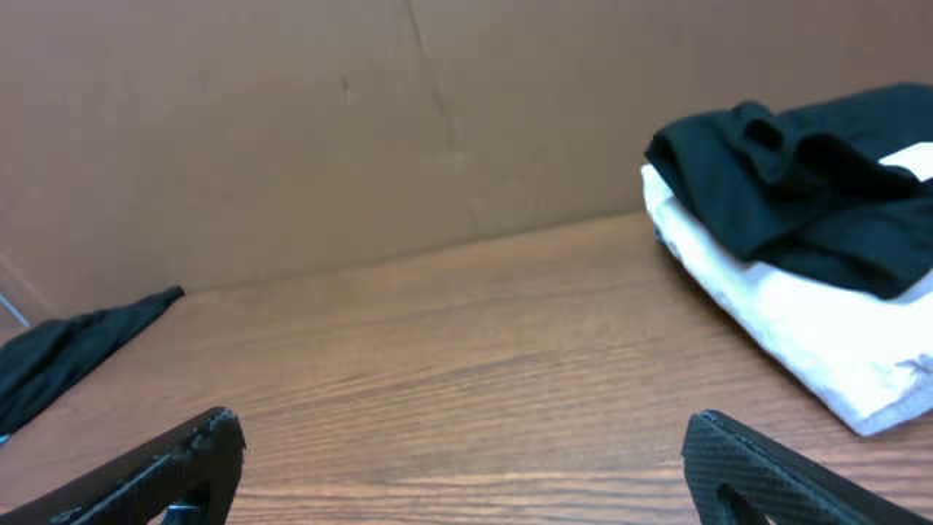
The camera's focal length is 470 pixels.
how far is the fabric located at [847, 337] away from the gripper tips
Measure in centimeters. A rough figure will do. I'd put it at 28 centimeters.
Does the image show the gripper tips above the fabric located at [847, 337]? No.
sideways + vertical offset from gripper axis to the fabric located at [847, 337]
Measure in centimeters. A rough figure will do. The gripper should go 22 centimeters right and 8 centimeters down.
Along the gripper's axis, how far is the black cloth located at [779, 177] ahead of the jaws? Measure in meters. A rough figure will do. Around 0.21 meters to go.
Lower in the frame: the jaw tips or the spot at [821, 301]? The jaw tips are lower in the frame.
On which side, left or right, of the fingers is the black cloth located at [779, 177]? I'd say right.
